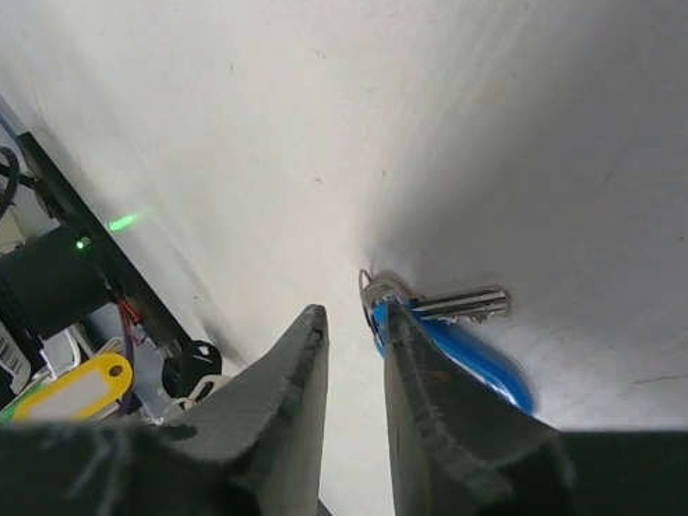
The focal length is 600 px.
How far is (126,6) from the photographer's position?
0.601 ft

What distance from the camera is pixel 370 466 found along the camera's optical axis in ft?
0.779

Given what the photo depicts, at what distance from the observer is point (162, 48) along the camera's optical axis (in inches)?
7.07

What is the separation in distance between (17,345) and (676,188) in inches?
15.86

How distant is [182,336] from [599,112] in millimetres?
327

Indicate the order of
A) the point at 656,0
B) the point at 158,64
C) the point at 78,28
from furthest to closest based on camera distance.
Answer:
the point at 78,28 → the point at 158,64 → the point at 656,0

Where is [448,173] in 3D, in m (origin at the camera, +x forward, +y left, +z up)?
(0.112, -0.020, 0.016)

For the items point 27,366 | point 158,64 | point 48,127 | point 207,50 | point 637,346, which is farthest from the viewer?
point 27,366

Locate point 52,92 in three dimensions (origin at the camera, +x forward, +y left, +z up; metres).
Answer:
(0.308, 0.149, 0.085)

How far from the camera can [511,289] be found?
11.6 centimetres

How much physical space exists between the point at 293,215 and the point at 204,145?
0.045 metres

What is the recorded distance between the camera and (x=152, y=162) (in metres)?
0.243

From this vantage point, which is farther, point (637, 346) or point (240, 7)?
point (240, 7)

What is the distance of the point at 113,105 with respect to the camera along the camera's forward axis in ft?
0.799

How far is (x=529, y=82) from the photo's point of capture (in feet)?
0.287

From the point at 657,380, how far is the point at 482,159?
4.7 cm

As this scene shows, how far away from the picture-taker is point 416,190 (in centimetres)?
12.2

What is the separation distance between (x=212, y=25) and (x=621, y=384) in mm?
123

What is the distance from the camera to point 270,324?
9.40 inches

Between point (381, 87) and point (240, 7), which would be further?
point (240, 7)

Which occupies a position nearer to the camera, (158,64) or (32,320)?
(158,64)

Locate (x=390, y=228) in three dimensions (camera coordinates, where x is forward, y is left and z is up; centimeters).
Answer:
(13.7, -1.1, 0.7)
